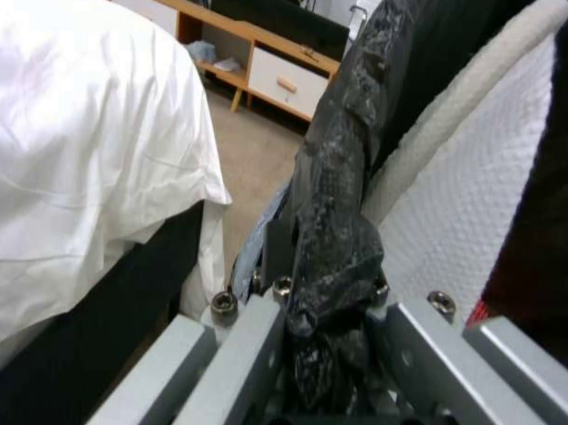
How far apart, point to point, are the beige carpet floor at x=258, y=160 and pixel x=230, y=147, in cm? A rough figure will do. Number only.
15
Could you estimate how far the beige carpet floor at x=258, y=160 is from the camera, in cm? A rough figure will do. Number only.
154
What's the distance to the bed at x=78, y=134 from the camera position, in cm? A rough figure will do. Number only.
29
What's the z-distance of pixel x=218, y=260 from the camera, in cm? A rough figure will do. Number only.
71
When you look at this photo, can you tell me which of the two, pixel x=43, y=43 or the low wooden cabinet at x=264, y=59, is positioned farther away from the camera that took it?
low wooden cabinet at x=264, y=59
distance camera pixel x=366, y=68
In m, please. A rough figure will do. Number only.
0.11
